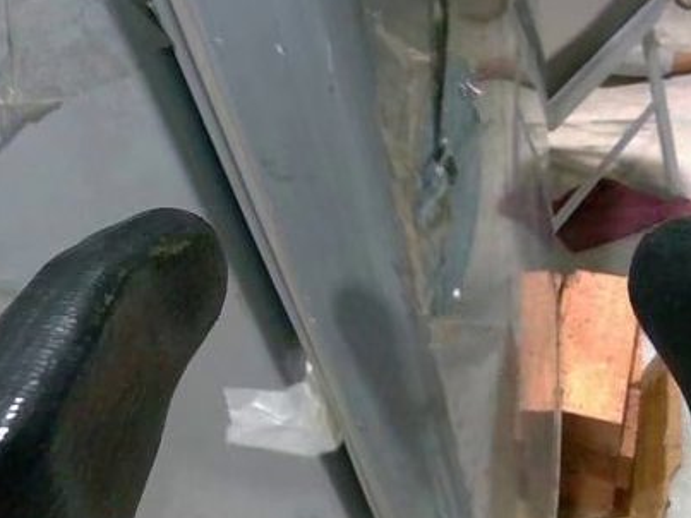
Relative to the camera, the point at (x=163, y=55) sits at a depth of 14 cm.
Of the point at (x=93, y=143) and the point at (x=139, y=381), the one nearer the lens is the point at (x=139, y=381).
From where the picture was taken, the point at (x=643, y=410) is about 85 cm away.
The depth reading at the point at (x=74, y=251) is 8 cm.
